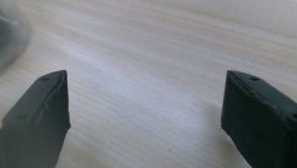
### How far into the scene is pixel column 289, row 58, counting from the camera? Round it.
14 centimetres.

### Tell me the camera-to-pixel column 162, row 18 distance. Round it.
15 centimetres.

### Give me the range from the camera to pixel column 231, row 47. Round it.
14 centimetres.

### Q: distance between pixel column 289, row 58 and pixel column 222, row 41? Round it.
3 centimetres.

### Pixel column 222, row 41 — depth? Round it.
14 centimetres.

